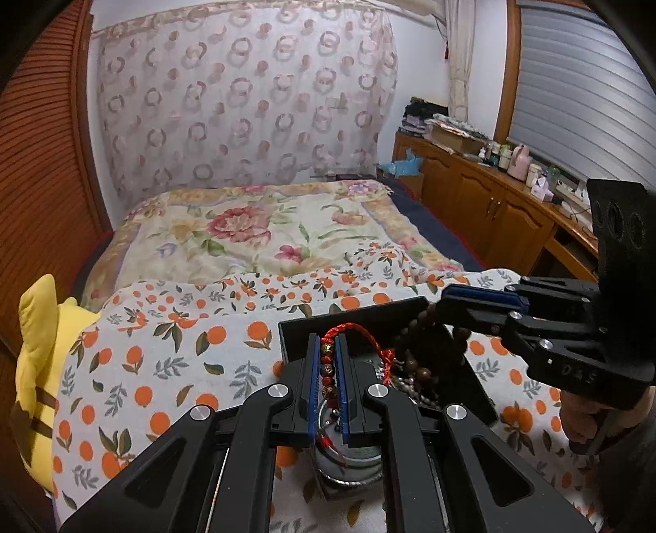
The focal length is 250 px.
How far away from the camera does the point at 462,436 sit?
5.4cm

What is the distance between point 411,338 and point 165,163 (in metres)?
2.02

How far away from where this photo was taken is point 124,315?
31.6cm

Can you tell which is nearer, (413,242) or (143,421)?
(143,421)

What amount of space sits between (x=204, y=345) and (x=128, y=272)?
63.7cm

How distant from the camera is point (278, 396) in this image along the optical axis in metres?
0.08

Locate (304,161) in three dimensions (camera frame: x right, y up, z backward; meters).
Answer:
(-0.186, 0.943, -1.862)

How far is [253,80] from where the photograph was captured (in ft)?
4.31

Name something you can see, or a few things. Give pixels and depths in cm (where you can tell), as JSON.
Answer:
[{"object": "orange-print quilt", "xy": [172, 340], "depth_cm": 21.7}, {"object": "black box", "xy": [295, 332], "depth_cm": 18.6}, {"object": "red bead bracelet", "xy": [328, 369]}]

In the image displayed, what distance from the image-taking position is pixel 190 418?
0.06 m

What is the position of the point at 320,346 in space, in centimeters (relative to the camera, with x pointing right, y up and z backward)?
(-0.3, -3.1, -11.5)

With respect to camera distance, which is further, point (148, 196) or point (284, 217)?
point (148, 196)

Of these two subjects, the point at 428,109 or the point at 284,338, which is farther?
the point at 428,109

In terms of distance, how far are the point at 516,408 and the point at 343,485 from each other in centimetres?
19.1

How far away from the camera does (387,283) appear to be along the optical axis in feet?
2.02

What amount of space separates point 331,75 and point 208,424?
6.811 feet

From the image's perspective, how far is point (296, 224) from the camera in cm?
96.3

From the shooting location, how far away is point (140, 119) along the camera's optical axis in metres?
1.15
